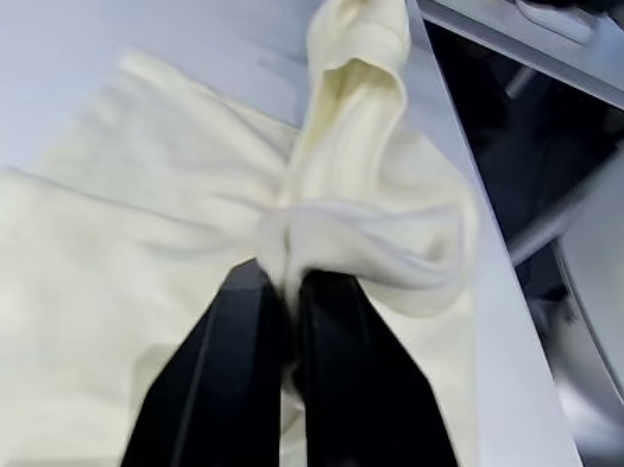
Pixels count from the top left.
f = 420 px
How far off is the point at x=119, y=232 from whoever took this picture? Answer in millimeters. 211 millimeters.
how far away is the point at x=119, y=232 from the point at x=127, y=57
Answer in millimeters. 161 millimeters.
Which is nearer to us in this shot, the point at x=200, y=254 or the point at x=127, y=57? The point at x=200, y=254.
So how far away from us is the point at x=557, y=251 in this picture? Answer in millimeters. 297 millimeters.
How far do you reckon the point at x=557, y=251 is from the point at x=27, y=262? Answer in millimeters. 319 millimeters.
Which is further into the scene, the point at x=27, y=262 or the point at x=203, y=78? The point at x=203, y=78.
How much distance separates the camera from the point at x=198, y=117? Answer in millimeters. 291 millimeters.
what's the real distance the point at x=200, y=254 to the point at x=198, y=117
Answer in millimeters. 119 millimeters.
